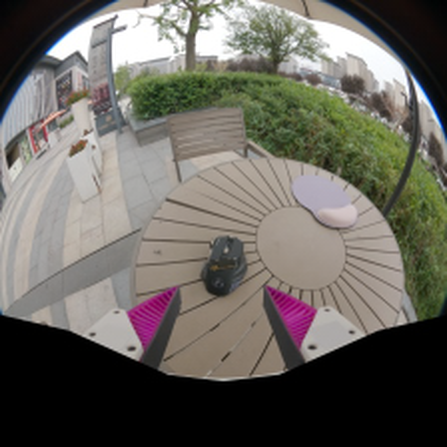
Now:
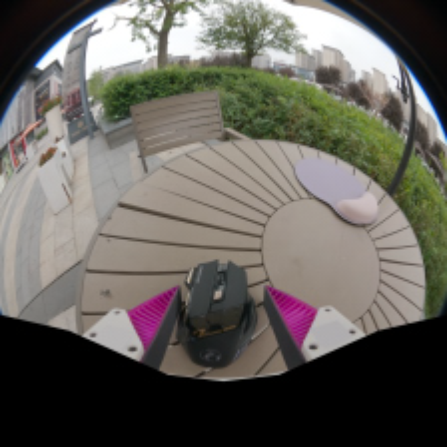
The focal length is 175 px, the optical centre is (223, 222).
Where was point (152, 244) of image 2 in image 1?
[190, 225]
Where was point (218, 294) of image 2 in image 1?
[226, 250]
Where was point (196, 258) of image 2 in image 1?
[216, 235]
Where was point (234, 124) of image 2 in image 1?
[258, 132]
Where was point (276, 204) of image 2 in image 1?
[271, 208]
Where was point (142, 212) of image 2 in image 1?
[183, 206]
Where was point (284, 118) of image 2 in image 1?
[304, 130]
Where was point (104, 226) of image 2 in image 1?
[156, 213]
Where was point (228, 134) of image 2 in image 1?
[249, 146]
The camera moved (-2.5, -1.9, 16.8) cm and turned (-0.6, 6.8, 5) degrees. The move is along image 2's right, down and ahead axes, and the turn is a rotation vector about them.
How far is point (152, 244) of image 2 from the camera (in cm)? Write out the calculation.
Match in image 1: (190, 225)
Lens distortion: too large to triangulate
Estimated depth ≈ 24.6 cm
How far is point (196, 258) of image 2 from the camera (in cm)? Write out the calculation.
Match in image 1: (216, 235)
Lens distortion: small
Corrected for the turn = (216, 235) rotated by (0.6, -6.8, -5) degrees = (196, 235)
Disparity in y = 235 - 258 = -23 px
Pixels from centre = 235 - 222 = 13 px
Depth = (focal length × move down - pixels from centre × move ahead) / disparity = (175 × (-1.9) - 13 × 16.8) / (-23) = (-332.5 - 218.4) / (-23) = -550.9 / (-23) = 24.0 cm
